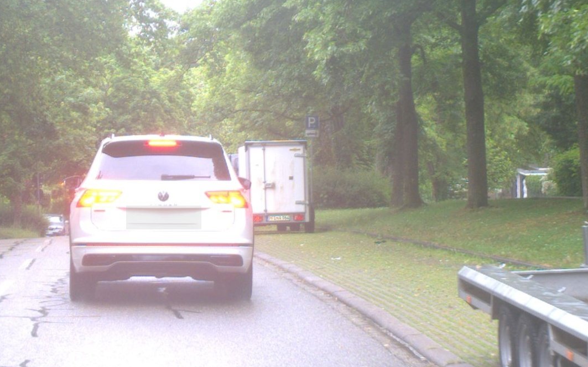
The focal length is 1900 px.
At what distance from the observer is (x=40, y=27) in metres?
60.2

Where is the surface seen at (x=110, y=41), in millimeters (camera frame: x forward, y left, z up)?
(51818, 5029, 3877)

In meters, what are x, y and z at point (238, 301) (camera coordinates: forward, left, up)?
(18.32, 0.54, -1.13)

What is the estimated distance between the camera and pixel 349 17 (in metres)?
27.8

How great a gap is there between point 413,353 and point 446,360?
1.87 ft

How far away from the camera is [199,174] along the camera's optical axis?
1771cm

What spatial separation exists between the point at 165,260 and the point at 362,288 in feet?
11.4

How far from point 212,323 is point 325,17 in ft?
37.5

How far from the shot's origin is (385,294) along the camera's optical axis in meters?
19.3

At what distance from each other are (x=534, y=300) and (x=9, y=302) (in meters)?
8.60

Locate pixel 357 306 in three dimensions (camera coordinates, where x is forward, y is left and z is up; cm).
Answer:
(1849, -61, -119)

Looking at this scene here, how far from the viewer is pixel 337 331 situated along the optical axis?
1597 cm

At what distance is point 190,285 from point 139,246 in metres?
0.60

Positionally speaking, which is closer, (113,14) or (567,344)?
(567,344)

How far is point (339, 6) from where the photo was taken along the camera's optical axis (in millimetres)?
27822

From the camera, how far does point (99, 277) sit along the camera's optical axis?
17971mm

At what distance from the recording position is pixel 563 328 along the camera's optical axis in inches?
356

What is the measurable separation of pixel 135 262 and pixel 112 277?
531 mm

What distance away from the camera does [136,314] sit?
56.3 ft
